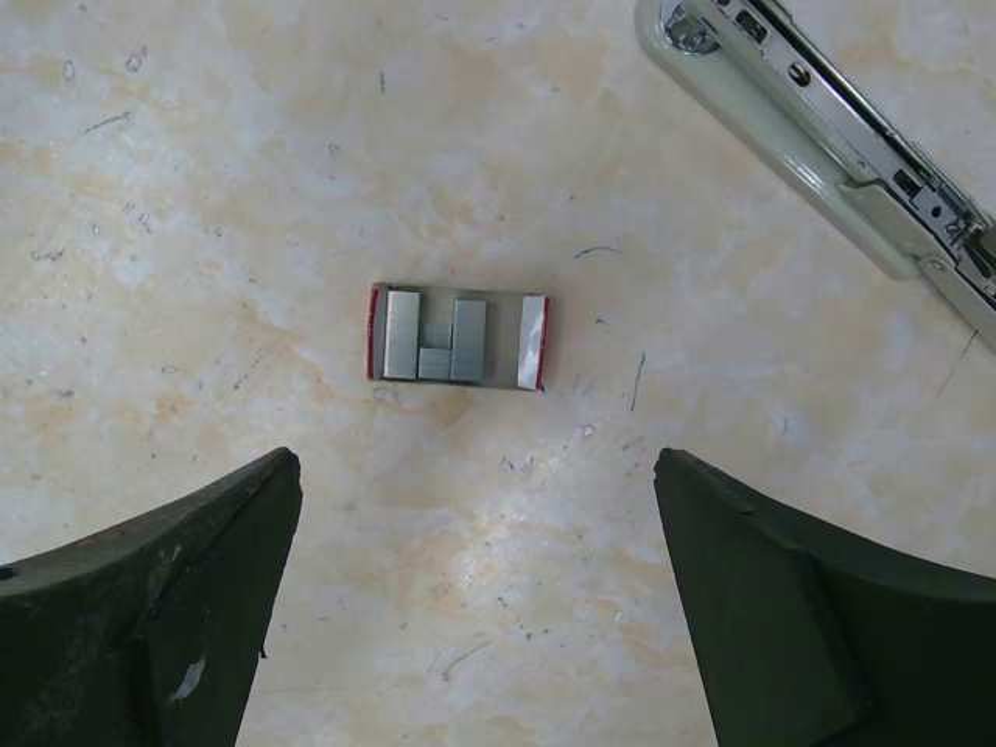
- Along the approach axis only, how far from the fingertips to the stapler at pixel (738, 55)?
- 14.5 cm
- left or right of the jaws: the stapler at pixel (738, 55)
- Right
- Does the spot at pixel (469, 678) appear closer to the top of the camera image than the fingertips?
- No
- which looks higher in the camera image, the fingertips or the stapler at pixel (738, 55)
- The stapler at pixel (738, 55)
